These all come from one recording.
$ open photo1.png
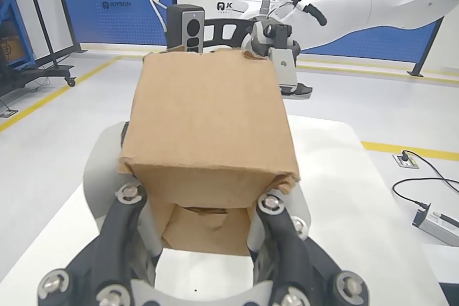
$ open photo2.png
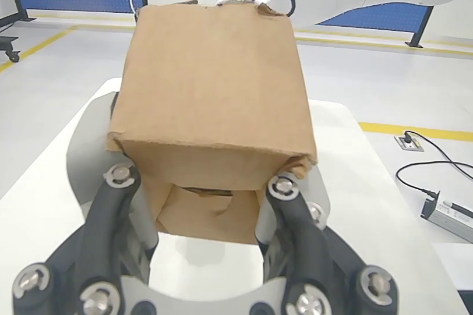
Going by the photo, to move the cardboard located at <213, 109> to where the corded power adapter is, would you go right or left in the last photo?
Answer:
Right.
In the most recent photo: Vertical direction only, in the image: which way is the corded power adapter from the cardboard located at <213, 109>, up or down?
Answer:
Down.
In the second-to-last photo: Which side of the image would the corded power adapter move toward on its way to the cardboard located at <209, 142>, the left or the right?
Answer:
Left.
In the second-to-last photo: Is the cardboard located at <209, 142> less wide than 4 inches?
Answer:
Yes.
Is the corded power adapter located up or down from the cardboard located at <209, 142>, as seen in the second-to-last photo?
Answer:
Down.
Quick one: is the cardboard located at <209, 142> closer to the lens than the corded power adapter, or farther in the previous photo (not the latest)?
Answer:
Closer.
